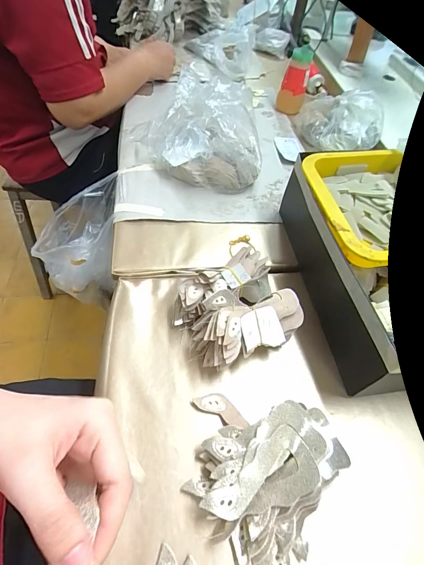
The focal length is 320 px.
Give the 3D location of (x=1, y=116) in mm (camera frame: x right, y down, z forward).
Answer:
(-435, -343, 651)

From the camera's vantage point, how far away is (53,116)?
0.642 m

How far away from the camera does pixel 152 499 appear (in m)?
0.309

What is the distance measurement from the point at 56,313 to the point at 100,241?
847 mm

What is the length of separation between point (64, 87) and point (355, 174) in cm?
53.2

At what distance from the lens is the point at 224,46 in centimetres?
82.3

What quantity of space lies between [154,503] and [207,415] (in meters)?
0.096

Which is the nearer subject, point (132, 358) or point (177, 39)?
point (132, 358)

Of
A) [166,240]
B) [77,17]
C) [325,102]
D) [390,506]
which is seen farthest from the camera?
[325,102]

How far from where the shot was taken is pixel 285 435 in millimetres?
323

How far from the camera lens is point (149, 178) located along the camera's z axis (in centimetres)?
58.3

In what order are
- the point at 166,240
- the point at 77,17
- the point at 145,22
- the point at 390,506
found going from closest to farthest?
1. the point at 390,506
2. the point at 166,240
3. the point at 77,17
4. the point at 145,22

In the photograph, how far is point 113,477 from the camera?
0.560 ft

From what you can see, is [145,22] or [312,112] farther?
[145,22]

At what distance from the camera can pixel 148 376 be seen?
378 mm

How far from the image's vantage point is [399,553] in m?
0.297

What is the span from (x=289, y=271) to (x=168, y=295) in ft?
0.624

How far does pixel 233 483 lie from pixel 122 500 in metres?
0.163

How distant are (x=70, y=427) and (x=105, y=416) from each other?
0.019 meters

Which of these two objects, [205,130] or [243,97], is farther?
[243,97]

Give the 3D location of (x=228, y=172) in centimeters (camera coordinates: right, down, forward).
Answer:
(2.8, -18.6, 53.3)

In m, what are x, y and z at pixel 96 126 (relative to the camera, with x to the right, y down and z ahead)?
(-0.270, -0.364, 0.737)

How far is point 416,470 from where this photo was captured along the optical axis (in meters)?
0.338
